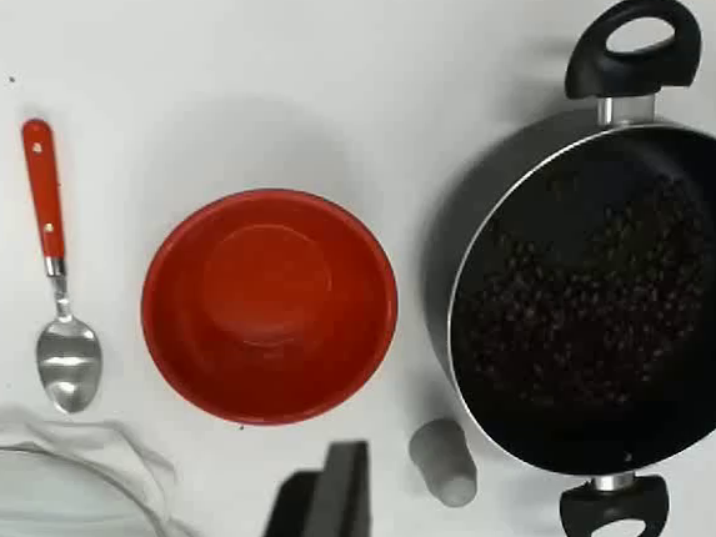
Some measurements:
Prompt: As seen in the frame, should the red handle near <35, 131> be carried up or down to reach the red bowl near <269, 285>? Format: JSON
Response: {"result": "down"}

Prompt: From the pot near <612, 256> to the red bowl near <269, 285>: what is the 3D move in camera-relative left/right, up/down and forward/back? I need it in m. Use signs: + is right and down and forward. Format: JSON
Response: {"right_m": -0.246, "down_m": 0.026, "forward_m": -0.048}

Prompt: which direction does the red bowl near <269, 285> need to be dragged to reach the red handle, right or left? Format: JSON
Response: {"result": "left"}

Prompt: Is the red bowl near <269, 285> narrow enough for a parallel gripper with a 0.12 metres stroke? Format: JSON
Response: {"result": false}

